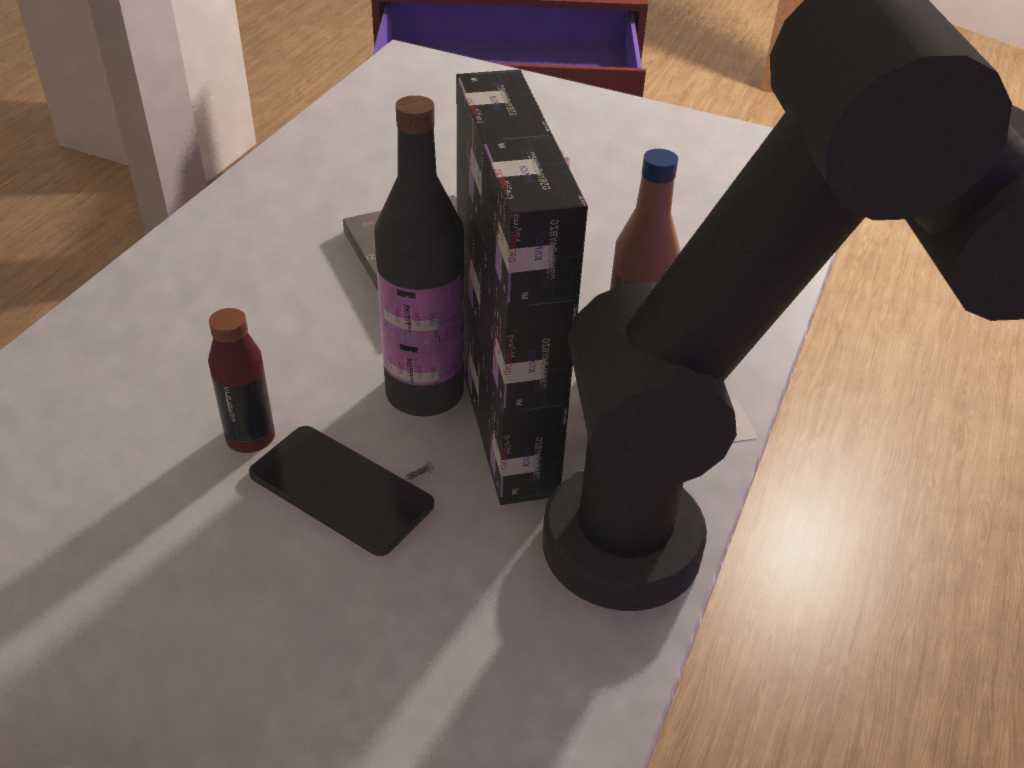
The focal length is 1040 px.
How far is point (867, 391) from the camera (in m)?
2.192
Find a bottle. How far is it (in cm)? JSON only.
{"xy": [420, 274], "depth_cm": 86.5}
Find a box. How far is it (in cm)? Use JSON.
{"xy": [517, 279], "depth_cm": 73.5}
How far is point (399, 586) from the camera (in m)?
0.833
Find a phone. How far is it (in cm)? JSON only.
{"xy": [342, 489], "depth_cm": 89.6}
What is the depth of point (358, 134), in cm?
136.1
